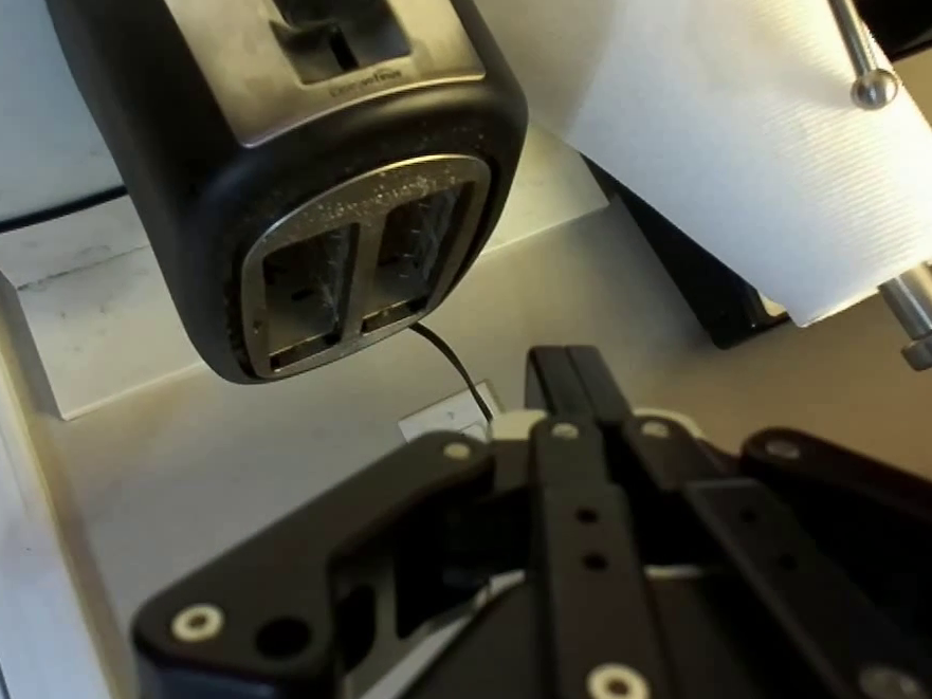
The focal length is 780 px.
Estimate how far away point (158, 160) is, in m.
0.265
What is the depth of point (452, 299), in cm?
64.2
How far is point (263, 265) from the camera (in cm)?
30.8
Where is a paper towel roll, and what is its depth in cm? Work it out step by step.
Pixel: (673, 49)
Opposite edges: (624, 182), (835, 25)
Size in the image = sqrt((835 - 624)^2 + (182 - 25)^2) = 263 px
Physical size: about 12.9 cm
Distance from the camera = focal length * physical size / size in the image = 780 * 12.9 / 263 = 38.3 cm
